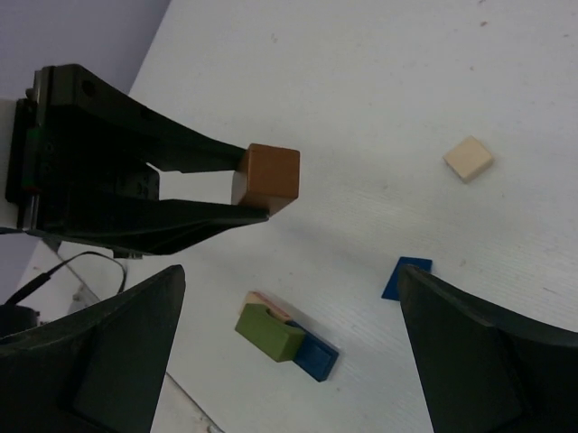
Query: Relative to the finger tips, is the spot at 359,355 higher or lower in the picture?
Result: lower
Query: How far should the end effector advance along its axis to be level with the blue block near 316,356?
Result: 3.3 cm
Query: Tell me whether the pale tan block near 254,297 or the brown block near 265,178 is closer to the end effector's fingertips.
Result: the brown block
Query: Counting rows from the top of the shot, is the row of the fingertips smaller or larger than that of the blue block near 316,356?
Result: smaller
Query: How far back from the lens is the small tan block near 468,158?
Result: 30.4 cm
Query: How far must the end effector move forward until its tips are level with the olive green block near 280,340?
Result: 4.0 cm
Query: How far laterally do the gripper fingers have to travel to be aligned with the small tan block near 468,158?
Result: right: 14.9 cm
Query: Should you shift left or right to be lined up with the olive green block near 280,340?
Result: left
